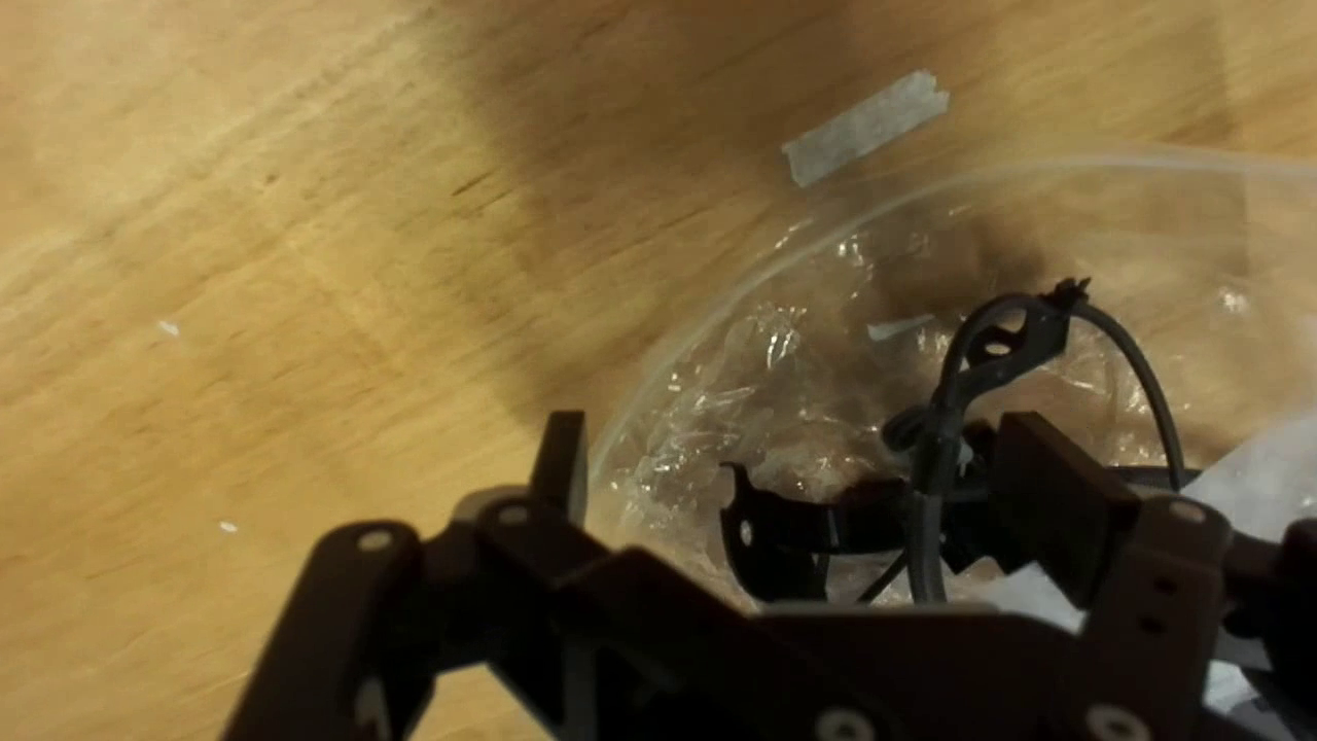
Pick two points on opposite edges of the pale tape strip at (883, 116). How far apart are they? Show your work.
Actual size ≈ 4.1 cm
Opposite edges: (790, 168), (937, 87)
Apparent size = √((937 - 790)² + (168 - 87)²) = 168 px
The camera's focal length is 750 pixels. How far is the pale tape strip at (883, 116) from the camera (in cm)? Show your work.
Depth = focal length · actual size / apparent size = 750 · 4.1 / 168 = 18.3 cm
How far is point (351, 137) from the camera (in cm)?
18.8
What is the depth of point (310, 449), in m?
0.237
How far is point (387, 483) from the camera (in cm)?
24.6
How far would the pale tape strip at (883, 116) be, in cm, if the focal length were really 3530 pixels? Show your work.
Depth = focal length · actual size / apparent size = 3530 · 4.1 / 168 = 86.1 cm
